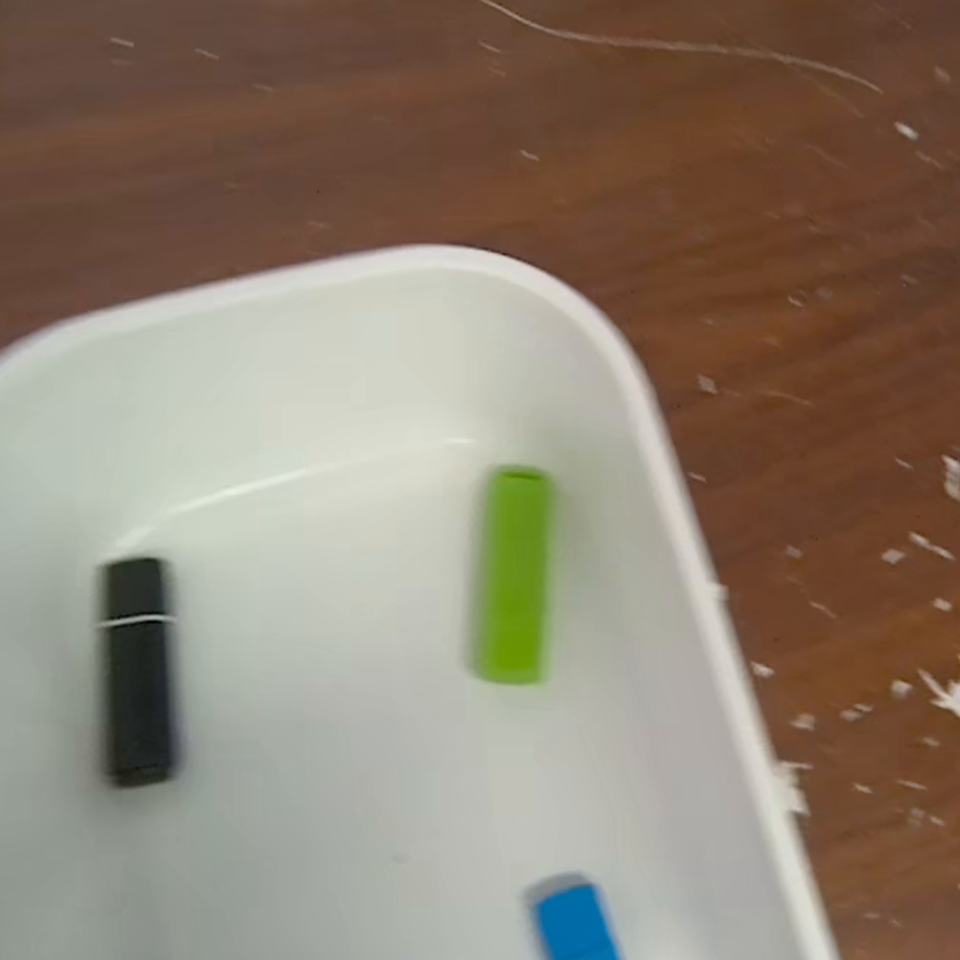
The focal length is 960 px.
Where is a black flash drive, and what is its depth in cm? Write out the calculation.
Position in the image: (138, 670)
Opposite edges: (134, 558), (142, 786)
Span in the image = √((142 - 134)² + (786 - 558)²) = 228 px
Physical span ≈ 5.7 cm
Depth = focal length · physical span / span in the image = 960 · 5.7 / 228 = 24.0 cm
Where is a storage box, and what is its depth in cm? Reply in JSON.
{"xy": [248, 295], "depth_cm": 22.6}
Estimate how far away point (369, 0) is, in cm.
33.8
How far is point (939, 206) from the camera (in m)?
0.332
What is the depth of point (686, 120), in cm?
33.4
